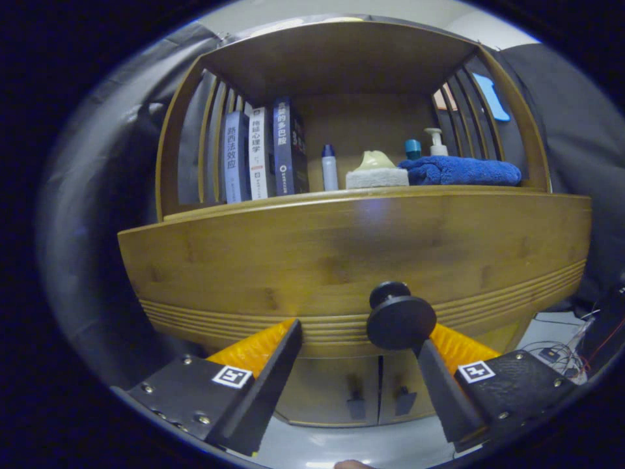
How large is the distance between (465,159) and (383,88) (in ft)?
1.40

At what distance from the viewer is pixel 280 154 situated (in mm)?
400

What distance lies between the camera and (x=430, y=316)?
0.10 metres

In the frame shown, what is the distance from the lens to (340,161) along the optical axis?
0.53m

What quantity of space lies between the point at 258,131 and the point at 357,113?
0.29m

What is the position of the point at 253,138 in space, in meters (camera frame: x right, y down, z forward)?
(-0.135, -0.232, 0.403)

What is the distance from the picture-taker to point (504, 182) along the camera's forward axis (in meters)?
0.20

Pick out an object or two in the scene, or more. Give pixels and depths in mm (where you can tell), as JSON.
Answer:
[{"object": "countertop", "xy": [226, 206]}, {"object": "small bottle", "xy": [329, 169], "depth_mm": 454}, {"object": "folded blue towel", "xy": [459, 170], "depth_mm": 218}, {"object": "pump bottle", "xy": [437, 143], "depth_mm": 409}, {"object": "sponge", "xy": [377, 174], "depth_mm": 219}, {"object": "round black knob", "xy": [401, 320]}]

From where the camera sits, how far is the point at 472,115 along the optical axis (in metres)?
0.28

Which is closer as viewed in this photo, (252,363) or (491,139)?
(252,363)

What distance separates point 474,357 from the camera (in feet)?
0.22

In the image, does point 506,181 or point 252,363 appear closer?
point 252,363

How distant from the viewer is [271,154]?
1.392 ft

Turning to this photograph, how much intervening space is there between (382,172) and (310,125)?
1.373 feet

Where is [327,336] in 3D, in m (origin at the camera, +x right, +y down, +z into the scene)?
(0.008, 0.093, 0.153)

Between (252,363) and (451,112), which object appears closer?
(252,363)

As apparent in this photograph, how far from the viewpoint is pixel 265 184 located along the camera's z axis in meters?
0.41

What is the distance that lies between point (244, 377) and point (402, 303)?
0.09m
